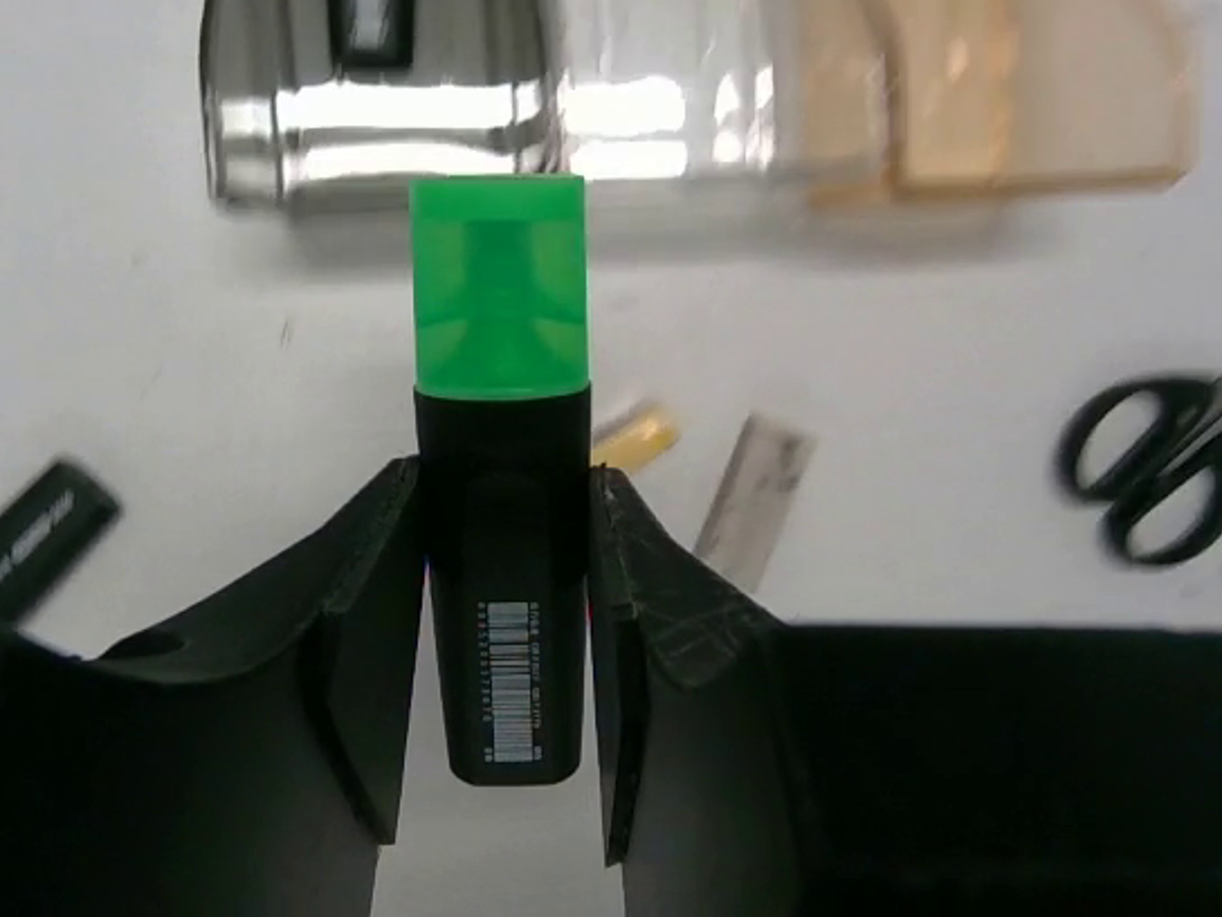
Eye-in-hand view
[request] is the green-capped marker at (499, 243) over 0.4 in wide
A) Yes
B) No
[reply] A
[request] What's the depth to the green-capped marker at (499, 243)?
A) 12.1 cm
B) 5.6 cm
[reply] A
